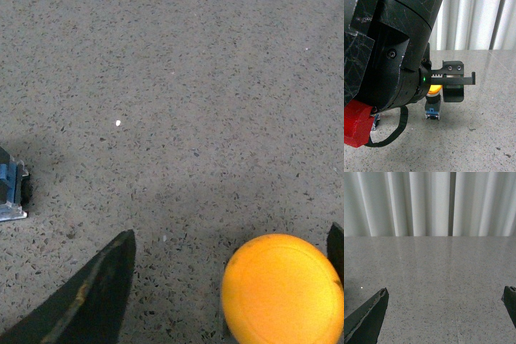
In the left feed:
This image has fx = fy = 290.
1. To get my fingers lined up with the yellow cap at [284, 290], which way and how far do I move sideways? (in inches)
0.6 in to the right.
